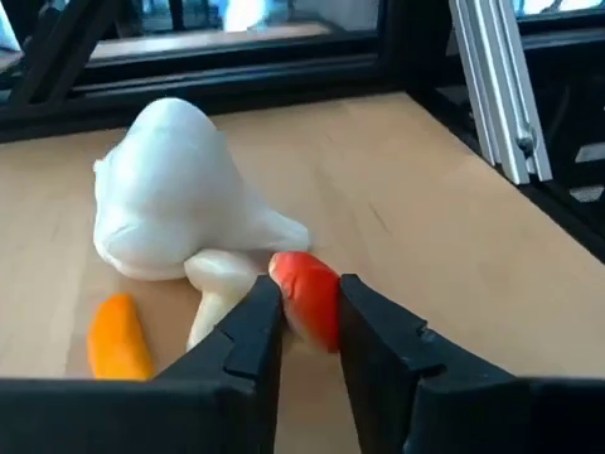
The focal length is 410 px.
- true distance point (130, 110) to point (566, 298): 229mm
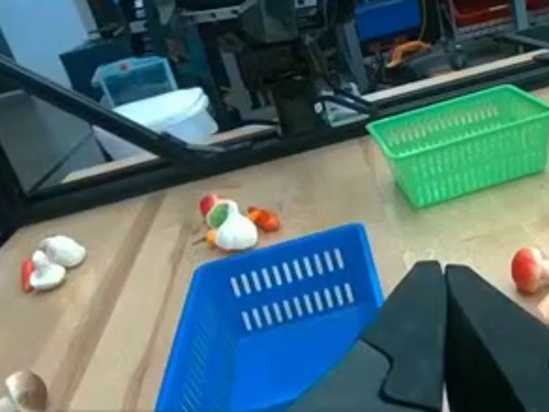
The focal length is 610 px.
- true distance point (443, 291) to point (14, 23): 4643mm
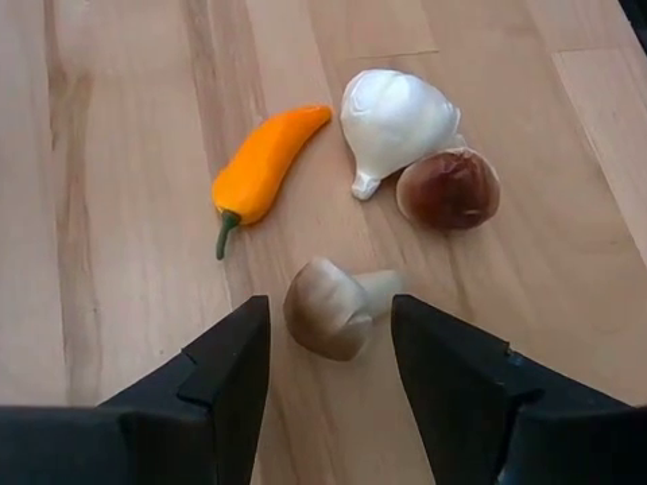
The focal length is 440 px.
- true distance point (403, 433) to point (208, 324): 62mm
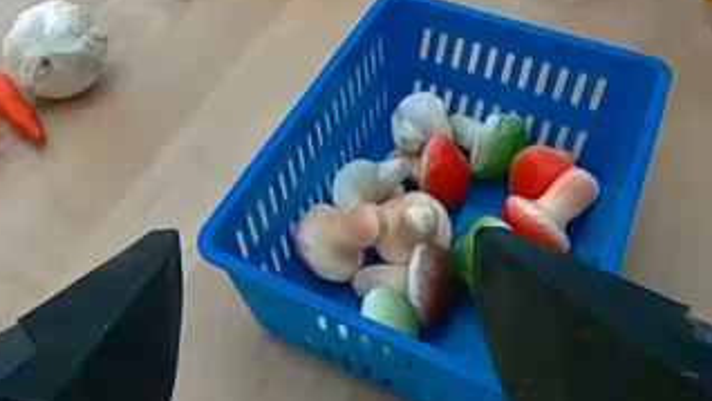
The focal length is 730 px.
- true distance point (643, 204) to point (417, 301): 117mm
